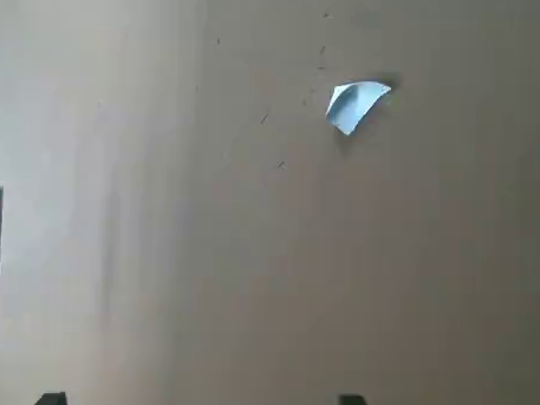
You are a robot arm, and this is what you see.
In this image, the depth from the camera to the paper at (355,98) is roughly 523 millimeters.
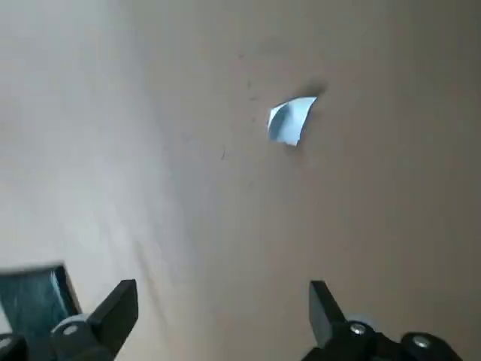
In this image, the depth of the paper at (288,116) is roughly 380 millimeters.
